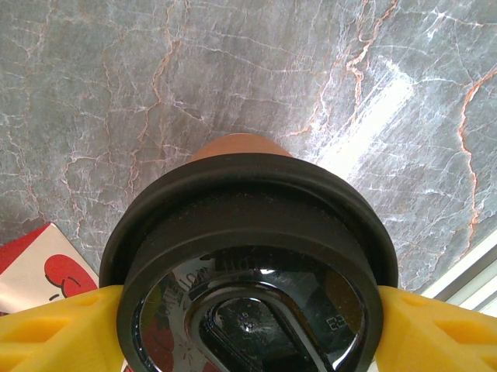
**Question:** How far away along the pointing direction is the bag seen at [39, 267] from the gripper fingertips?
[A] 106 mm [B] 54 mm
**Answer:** [B] 54 mm

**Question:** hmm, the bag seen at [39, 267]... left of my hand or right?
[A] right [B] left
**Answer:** [B] left

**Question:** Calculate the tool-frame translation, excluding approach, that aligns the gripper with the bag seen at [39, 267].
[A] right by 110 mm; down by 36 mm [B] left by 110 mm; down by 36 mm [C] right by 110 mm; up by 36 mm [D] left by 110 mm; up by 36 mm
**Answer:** [B] left by 110 mm; down by 36 mm

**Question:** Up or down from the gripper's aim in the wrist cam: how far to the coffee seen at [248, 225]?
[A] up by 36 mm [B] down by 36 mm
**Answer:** [A] up by 36 mm

